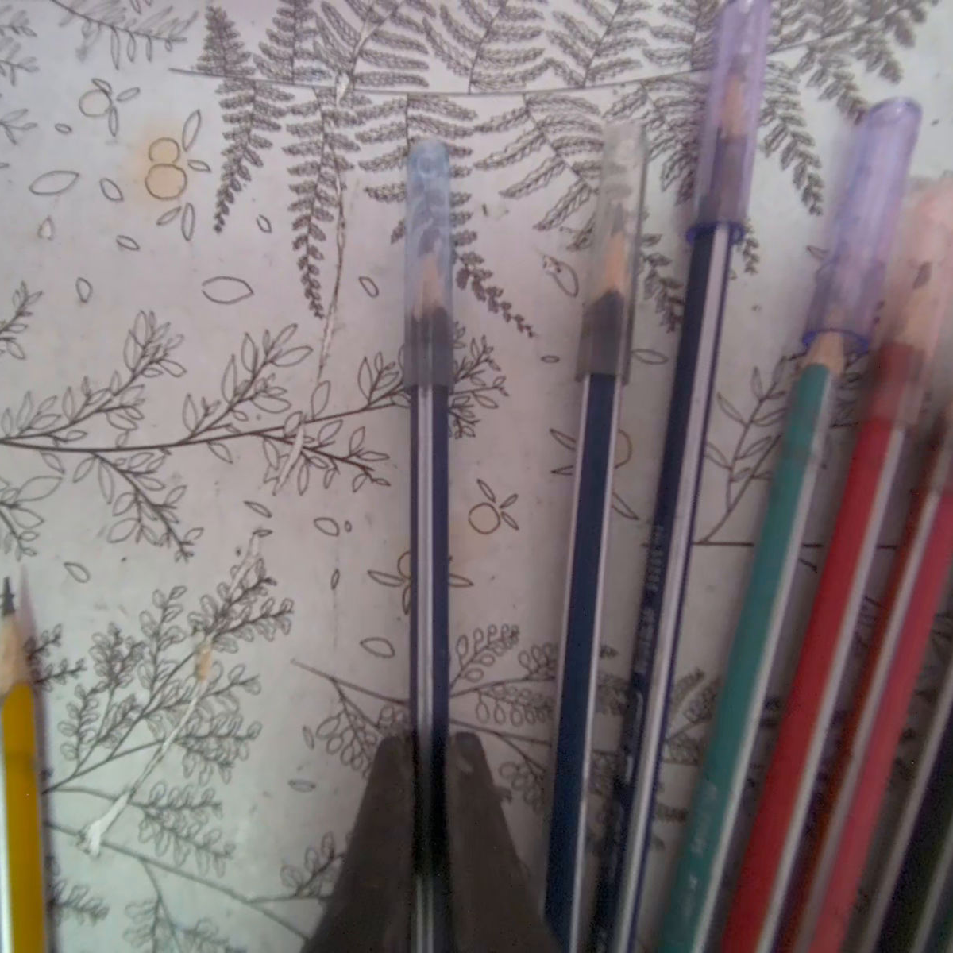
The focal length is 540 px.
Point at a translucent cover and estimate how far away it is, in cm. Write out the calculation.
Position in the image: (851, 272)
Opposite edges: (838, 331), (890, 99)
Span in pixels = sqrt((890 - 838)^2 + (331 - 99)^2) = 238 px
Physical span ≈ 4.6 cm
Distance = focal length * physical span / span in pixels = 540 * 4.6 / 238 = 10.4 cm
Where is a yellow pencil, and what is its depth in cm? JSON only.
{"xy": [15, 736], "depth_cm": 9.8}
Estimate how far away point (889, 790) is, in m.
0.10
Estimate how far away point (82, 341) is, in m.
0.11
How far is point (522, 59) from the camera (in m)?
0.12
